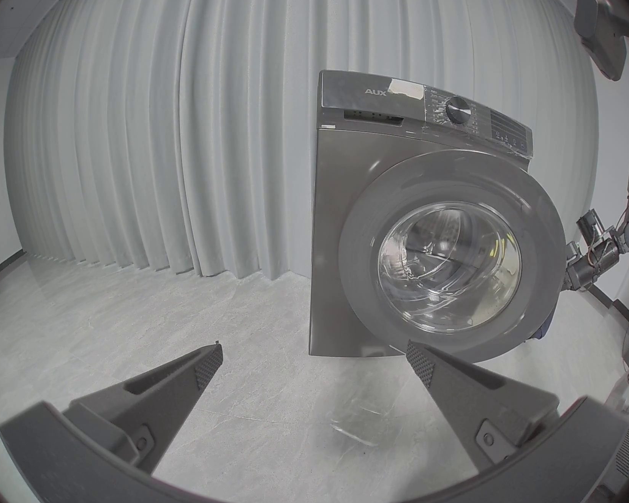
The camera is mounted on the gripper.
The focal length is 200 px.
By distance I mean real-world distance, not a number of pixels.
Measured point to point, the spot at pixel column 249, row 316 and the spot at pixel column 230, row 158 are 732mm apart.
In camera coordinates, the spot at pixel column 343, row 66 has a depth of 641mm.
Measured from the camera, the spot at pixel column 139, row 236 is 1002mm away.
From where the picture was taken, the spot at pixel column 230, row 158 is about 821mm away.
